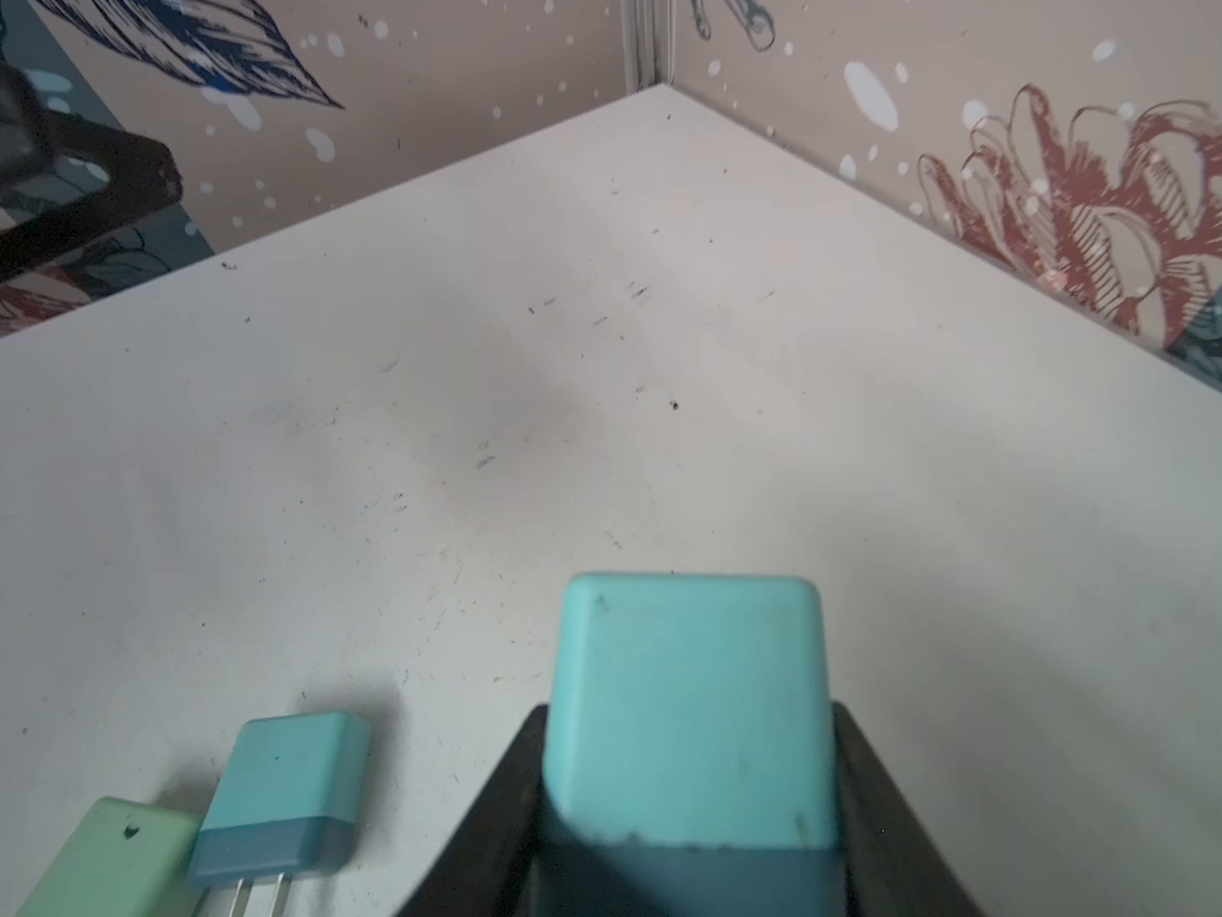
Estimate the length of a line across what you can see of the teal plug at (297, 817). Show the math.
True span ≈ 4.9 cm
Edges: (218, 785), (353, 840)
Span in the image = √((353 − 218)² + (840 − 785)²) = 146 px
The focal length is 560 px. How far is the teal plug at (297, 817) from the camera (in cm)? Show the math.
Distance = focal length × true span ÷ span in the image = 560 × 4.9 ÷ 146 = 18.8 cm
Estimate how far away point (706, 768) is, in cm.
7.4
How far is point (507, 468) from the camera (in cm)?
30.2
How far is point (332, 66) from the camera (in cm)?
45.7
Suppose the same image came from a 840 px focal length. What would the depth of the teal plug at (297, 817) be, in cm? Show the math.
Distance = focal length × true span ÷ span in the image = 840 × 4.9 ÷ 146 = 28.2 cm
